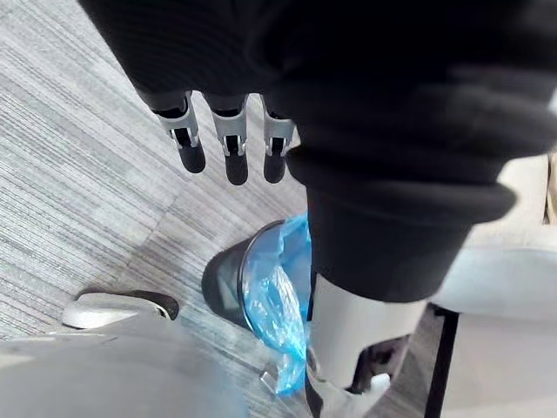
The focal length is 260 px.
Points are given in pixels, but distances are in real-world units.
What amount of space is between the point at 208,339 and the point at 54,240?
0.358m

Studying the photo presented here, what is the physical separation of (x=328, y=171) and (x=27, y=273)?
64.0cm

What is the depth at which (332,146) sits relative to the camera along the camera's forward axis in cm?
6.2

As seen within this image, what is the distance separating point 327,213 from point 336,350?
61 mm

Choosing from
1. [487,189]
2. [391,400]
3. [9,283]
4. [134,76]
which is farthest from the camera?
[391,400]

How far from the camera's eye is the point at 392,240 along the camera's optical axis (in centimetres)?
6.5

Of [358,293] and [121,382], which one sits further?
[121,382]

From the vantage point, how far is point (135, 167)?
0.551 meters

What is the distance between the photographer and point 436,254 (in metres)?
0.069

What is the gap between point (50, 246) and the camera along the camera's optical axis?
49.0 cm

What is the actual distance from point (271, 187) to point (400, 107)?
2.127 feet

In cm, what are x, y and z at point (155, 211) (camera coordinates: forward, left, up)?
(55.5, 27.4, 1.3)

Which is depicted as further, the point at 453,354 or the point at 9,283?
the point at 453,354

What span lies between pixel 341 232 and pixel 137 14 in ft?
0.237

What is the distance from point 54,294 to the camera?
19.10 inches

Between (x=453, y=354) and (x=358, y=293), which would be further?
(x=453, y=354)

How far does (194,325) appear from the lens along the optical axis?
57.6 centimetres

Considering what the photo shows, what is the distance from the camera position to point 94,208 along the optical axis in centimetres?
51.9

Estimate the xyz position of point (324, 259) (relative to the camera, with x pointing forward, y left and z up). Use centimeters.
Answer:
(8.2, -1.2, -1.3)

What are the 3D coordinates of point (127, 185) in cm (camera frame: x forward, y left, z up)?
(54.3, 32.5, 6.4)

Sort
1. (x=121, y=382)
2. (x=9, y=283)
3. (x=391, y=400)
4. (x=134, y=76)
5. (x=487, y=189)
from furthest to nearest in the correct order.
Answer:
1. (x=391, y=400)
2. (x=9, y=283)
3. (x=121, y=382)
4. (x=134, y=76)
5. (x=487, y=189)

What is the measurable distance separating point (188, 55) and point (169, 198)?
55.3 cm

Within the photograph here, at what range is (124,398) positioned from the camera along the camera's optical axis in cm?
14.8
